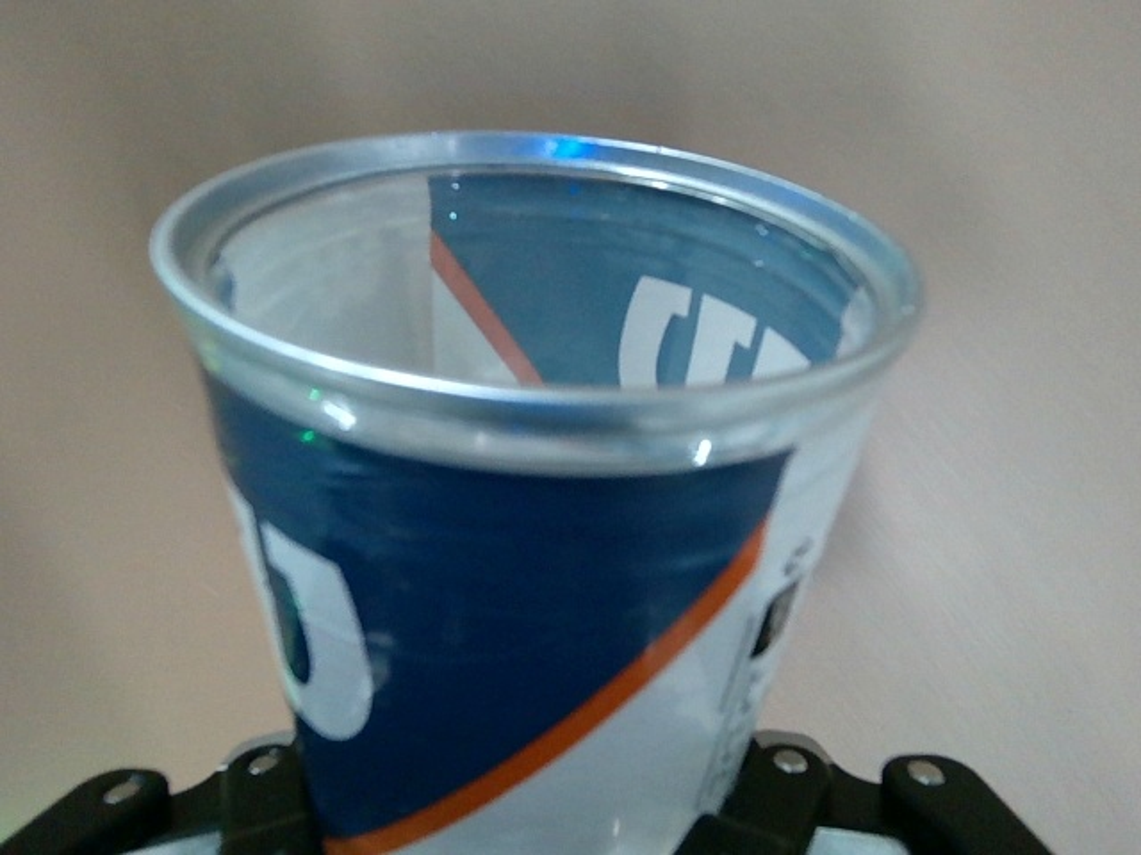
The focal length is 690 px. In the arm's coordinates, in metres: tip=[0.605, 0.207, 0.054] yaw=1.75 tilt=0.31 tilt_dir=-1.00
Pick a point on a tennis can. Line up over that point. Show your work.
Tennis can: pixel (535, 535)
Spot straight below the gripper: (587, 583)
Gap right in the image: about 0.026 m (as if seen from straight overhead; perspective puts the point's pixel left of the landing spot)
Gap up in the image: about 0.067 m
Image right, in the arm's axes = (cos(yaw), sin(yaw)) = (cos(1.75), sin(1.75)) = (-0.178, 0.984)
Image up, in the arm's axes = (-sin(yaw), cos(yaw)) = (-0.984, -0.178)
Move = gap right * image right + gap up * image up = 0.026 * (-0.178, 0.984) + 0.067 * (-0.984, -0.178) = (-0.071, 0.014) m
Target = tip + move = (0.605, 0.207) + (-0.071, 0.014) = (0.534, 0.221) m
Length of the move = sqrt((-0.071)^2 + 0.014^2) = 0.072 m
Already lined up (within 0.02 m)? 0.072 >= 0.02, so no
